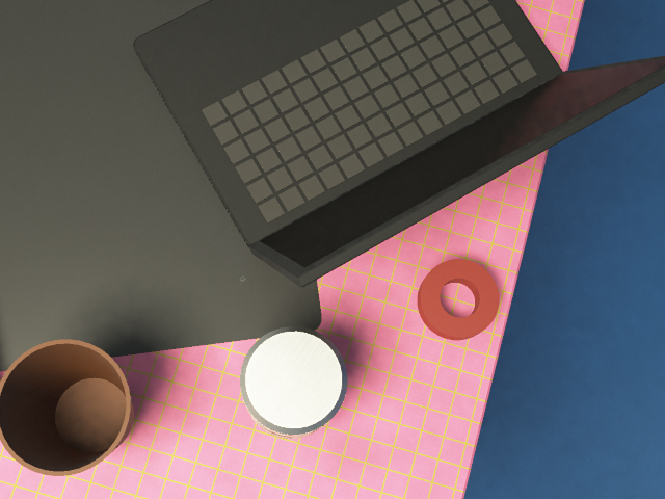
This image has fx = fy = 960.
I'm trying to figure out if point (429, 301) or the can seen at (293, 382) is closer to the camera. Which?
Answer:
can seen at (293, 382)
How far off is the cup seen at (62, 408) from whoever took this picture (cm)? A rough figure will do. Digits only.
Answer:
75
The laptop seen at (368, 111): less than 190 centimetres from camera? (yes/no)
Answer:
Yes
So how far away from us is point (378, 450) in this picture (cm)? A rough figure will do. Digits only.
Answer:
76
